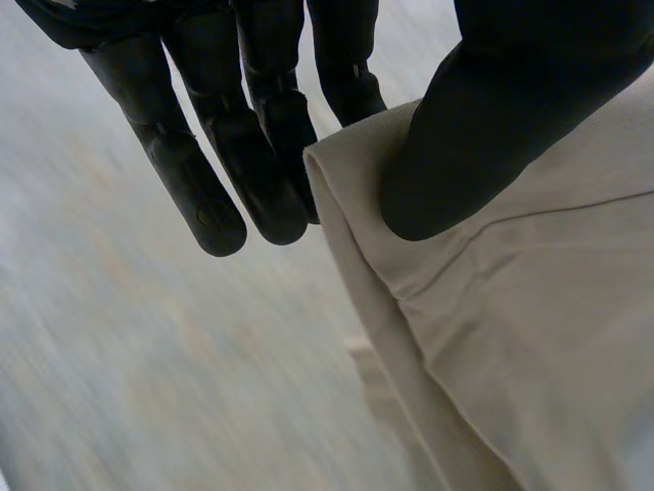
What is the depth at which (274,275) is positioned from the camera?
0.582 metres

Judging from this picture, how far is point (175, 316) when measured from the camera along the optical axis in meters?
0.570

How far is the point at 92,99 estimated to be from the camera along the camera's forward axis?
63.0cm

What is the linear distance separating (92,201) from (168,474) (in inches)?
15.94

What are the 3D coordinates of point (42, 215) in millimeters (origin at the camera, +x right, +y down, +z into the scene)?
(-427, -50, 595)

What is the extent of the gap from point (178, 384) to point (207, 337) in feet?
0.245

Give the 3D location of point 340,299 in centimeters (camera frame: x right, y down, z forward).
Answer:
(1.8, 7.2, 57.9)

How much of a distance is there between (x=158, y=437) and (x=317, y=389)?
225 millimetres

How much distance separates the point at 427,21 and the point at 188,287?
0.589m

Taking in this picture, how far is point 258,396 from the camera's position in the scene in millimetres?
551

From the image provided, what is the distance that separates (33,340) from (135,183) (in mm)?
263

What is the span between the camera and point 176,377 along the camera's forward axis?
55.5cm

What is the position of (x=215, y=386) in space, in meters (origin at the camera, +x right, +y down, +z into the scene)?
(-0.156, 0.190, 0.554)

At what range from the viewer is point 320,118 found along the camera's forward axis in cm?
65.2

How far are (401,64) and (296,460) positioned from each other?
0.626 m

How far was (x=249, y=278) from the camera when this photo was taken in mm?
580

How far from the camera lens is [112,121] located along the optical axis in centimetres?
62.3

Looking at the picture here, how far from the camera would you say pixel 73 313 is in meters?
0.568
